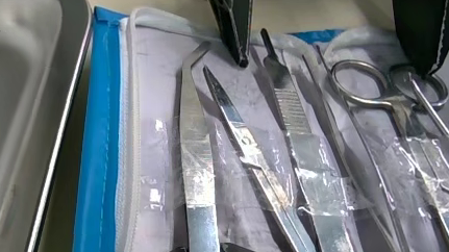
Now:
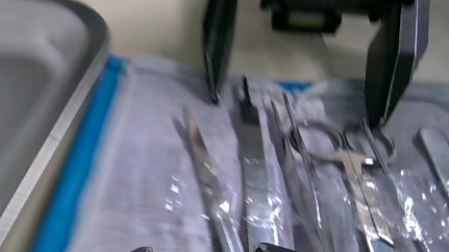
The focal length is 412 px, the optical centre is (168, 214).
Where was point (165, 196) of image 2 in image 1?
hidden
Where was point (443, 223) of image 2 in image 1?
out of view
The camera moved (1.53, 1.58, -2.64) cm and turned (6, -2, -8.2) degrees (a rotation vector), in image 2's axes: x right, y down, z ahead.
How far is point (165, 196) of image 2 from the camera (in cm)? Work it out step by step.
In image 1: hidden, so can't triangulate
Depth by eye ≈ 16.1 cm
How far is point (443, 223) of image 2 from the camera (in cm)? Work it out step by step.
In image 1: out of view, so can't triangulate
Depth by eye ≈ 15.7 cm
